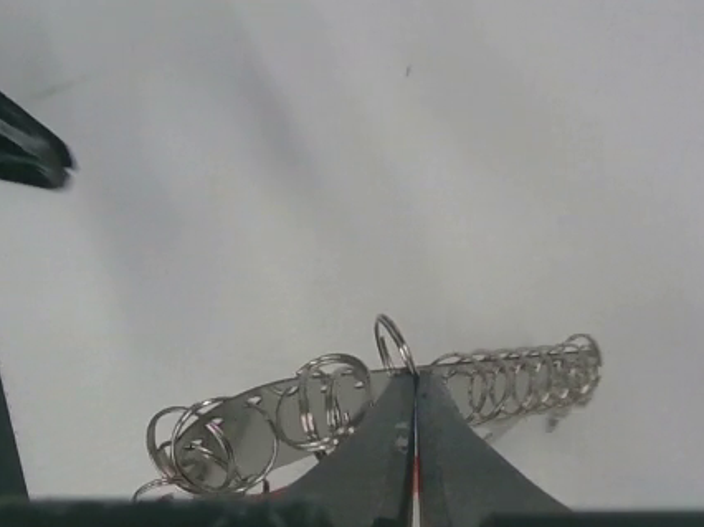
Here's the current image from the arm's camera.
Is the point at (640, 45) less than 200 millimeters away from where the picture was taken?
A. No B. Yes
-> A. No
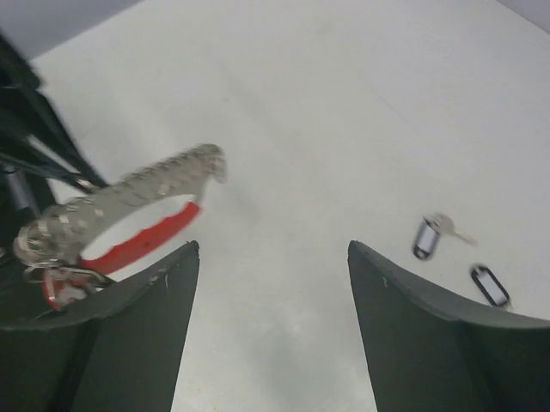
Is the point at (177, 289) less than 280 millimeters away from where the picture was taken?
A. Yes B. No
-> A. Yes
